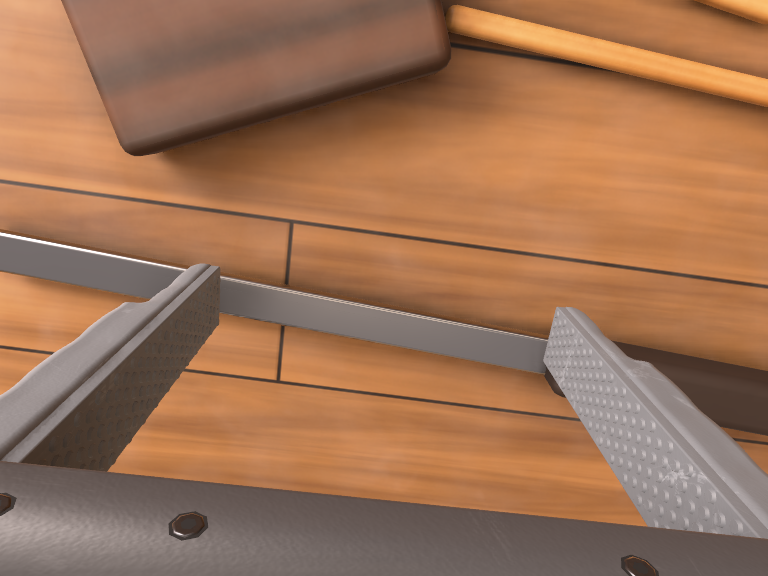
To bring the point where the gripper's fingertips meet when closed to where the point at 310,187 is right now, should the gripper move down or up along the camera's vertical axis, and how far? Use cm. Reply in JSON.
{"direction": "up", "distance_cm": 7.0}

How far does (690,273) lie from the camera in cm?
33.3

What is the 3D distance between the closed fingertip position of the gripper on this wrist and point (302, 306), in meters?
0.129

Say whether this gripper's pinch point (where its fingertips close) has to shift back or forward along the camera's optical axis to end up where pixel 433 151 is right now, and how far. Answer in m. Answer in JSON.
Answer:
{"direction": "forward", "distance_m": 0.103}

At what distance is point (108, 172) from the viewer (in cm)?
31.6

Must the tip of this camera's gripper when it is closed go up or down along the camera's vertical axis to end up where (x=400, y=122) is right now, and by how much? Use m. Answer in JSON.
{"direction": "up", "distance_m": 0.105}

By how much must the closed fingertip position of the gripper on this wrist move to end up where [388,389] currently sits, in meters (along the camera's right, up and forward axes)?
(0.002, -0.058, 0.152)

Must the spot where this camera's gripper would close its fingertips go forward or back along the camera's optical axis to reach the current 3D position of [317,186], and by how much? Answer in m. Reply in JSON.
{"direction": "forward", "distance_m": 0.110}

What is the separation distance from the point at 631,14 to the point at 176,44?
239 mm

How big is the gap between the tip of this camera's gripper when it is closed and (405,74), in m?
0.133

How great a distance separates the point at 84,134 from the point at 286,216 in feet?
0.407

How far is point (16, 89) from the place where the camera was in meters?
0.302

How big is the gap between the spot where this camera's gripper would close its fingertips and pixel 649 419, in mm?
101

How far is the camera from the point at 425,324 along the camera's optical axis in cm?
33.0

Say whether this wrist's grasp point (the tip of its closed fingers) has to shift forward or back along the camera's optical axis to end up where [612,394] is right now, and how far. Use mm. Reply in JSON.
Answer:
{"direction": "back", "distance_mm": 55}

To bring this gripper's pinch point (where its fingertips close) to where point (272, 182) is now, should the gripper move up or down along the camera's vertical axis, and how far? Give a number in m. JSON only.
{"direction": "up", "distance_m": 0.073}

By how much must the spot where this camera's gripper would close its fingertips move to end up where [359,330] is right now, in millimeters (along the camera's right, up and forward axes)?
(-16, -16, 123)

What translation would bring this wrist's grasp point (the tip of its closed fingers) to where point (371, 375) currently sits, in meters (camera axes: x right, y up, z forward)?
(-0.009, -0.048, 0.149)

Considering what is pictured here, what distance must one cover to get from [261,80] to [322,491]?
278 millimetres

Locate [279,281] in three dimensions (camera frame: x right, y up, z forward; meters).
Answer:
(-0.066, 0.004, 0.336)
